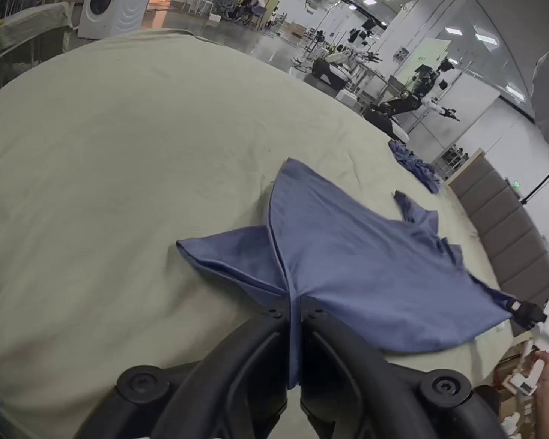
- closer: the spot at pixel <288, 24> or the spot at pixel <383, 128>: The spot at pixel <383, 128>
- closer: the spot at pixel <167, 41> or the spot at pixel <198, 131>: The spot at pixel <198, 131>
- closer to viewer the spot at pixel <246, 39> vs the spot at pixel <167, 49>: The spot at pixel <167, 49>
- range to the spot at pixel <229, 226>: 0.232 m
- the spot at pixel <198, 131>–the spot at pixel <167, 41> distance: 0.589 m
